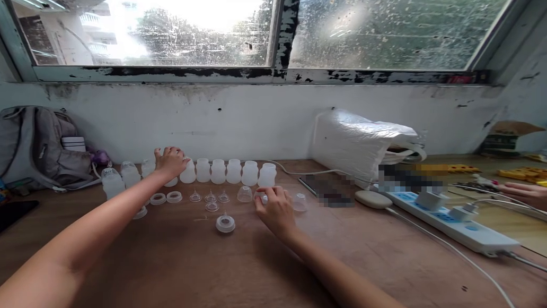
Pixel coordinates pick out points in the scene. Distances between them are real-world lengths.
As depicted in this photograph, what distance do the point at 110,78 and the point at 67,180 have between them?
50.2cm

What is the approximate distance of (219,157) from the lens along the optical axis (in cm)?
72.6

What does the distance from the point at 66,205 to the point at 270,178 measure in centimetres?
60.8

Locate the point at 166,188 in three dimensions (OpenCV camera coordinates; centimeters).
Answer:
(-31.7, 14.7, 45.2)

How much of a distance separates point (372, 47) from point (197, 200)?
3.311 ft

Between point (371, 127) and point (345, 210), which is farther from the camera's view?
point (371, 127)

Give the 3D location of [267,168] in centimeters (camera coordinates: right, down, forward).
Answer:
(-2.1, 5.9, 54.4)

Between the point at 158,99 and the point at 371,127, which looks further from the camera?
the point at 371,127

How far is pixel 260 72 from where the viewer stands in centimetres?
62.7

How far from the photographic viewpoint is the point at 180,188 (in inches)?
18.67

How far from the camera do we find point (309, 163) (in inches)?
32.93

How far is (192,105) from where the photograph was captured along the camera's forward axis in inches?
21.81

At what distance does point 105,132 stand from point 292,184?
741mm

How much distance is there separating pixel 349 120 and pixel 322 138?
0.12m

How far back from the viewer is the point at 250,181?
56.7 cm

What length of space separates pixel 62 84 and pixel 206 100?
497mm

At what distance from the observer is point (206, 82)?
0.56 meters

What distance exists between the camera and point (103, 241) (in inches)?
6.58

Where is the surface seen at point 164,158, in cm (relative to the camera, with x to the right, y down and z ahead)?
(-27.0, 1.8, 37.0)

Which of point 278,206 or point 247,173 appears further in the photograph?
point 247,173

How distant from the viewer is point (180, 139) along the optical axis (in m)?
0.61
